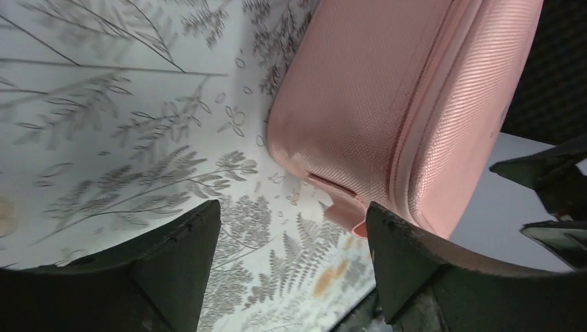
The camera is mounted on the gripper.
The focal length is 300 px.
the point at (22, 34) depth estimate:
9.0 cm
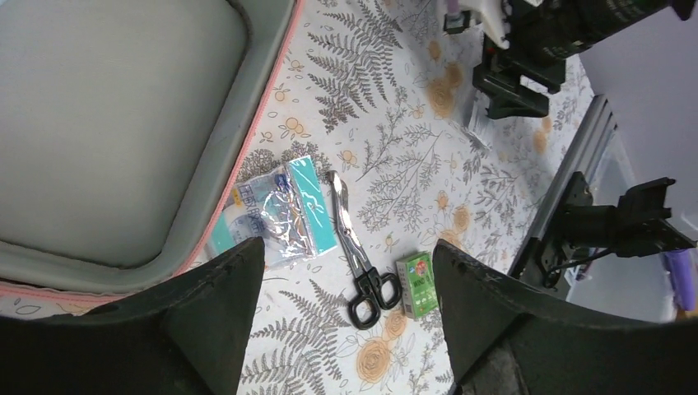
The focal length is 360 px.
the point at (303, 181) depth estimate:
27.7 cm
